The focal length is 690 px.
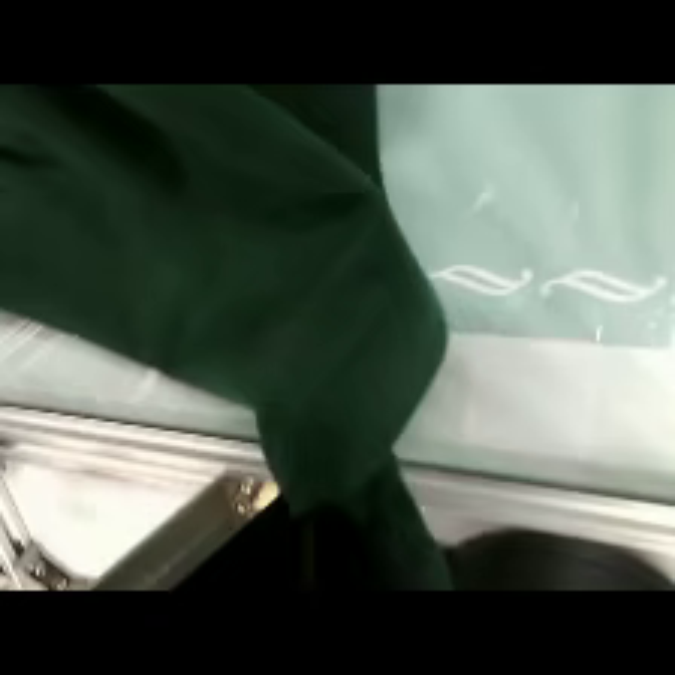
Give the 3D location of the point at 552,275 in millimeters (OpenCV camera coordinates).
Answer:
(82, -31, 217)

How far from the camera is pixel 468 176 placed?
207 mm

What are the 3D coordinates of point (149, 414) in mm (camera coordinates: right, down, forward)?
(-67, 18, 323)

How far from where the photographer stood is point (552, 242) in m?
0.21

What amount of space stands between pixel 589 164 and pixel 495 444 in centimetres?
11.1

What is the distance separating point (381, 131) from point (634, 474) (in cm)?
15.3

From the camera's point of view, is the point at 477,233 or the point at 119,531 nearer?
the point at 477,233

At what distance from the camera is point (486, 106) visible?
19.5 centimetres

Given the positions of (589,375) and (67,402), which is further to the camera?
(67,402)

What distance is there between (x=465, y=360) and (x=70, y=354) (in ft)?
0.58

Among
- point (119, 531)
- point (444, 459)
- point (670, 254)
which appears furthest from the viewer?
point (119, 531)

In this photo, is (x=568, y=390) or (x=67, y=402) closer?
(x=568, y=390)

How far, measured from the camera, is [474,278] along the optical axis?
227 mm

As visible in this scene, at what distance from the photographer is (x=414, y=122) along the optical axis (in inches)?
8.03

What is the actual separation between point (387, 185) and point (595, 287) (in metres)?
0.07

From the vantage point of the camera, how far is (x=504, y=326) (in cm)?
23.3

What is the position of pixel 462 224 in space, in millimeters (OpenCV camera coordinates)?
(53, -48, 217)

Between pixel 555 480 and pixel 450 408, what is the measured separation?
4.9 centimetres

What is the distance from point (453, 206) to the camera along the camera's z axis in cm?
21.5

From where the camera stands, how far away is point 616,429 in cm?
24.3

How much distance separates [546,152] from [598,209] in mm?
23

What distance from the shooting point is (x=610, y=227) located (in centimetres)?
20.2

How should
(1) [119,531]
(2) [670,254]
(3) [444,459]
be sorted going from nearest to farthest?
(2) [670,254] < (3) [444,459] < (1) [119,531]
